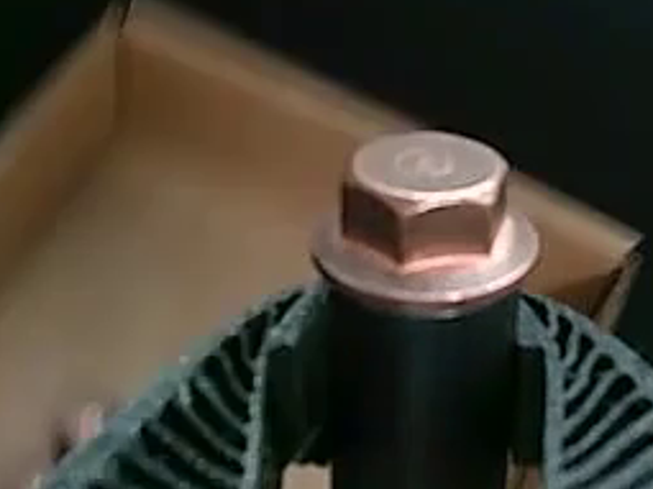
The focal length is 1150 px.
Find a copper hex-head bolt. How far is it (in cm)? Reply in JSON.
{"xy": [423, 239], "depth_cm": 11.1}
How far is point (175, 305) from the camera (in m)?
0.324
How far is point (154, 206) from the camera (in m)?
0.342
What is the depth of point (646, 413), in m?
0.108
